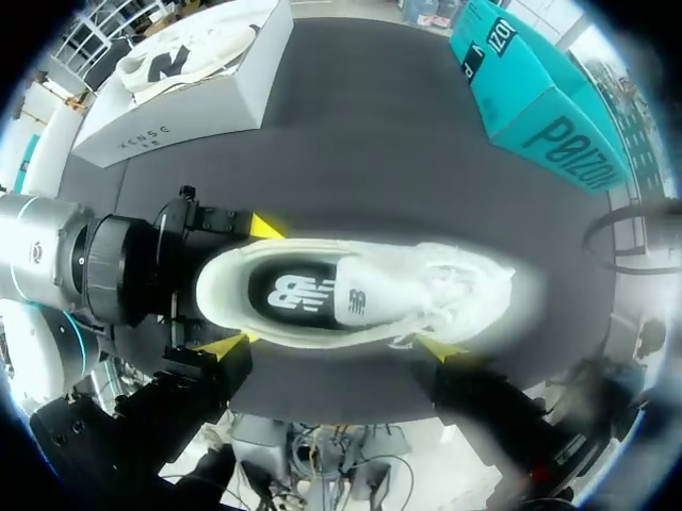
point (419, 215) vs point (463, 310) nearer = Point (463, 310)
point (519, 315) vs point (306, 301) nearer = Point (306, 301)
point (169, 296) vs point (525, 249) nearer = Point (169, 296)
point (245, 101) depth from viewpoint = 18.9 centimeters
